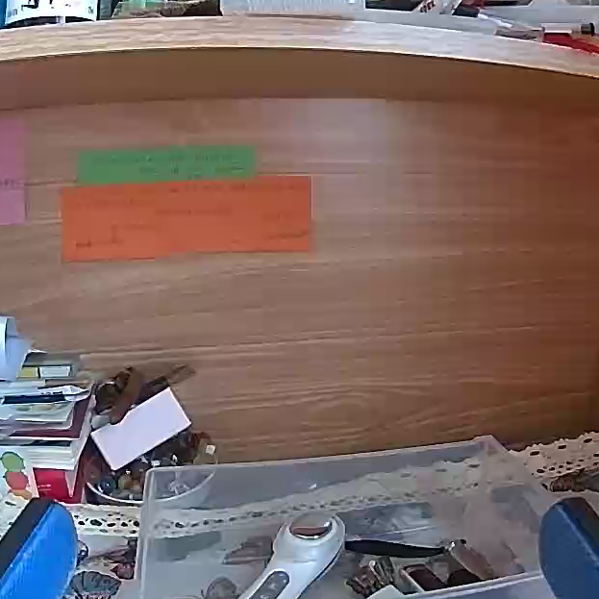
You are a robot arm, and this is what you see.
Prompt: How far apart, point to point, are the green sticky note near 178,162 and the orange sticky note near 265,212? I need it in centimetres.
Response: Around 8.4 centimeters, point to point.

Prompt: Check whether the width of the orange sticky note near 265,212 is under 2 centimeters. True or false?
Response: False.

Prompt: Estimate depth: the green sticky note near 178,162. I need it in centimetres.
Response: The depth is 45.3 centimeters.

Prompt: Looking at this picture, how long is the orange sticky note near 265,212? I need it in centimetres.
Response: I'd guess 20.8 centimeters.

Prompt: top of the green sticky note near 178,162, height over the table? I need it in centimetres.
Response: It reaches 27.2 centimeters.

